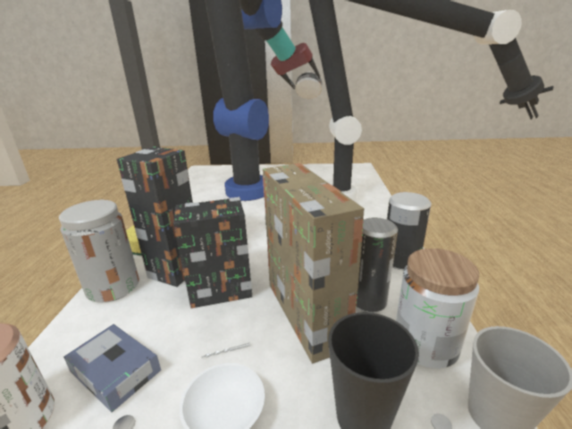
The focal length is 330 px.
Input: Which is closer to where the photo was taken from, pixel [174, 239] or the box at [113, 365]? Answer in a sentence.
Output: The box at [113, 365] is the nearer one.
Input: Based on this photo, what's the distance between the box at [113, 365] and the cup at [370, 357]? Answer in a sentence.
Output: I'd say 29.1cm.
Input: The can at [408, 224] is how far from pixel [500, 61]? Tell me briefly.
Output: Somewhere around 47.0cm.
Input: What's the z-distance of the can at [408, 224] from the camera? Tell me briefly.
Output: Somewhere near 53.5cm.
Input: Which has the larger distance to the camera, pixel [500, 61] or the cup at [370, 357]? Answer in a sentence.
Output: Pixel [500, 61] is farther.
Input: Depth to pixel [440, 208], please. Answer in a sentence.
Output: The camera is 222.8cm from pixel [440, 208].
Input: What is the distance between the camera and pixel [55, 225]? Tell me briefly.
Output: Looks like 215.8cm.
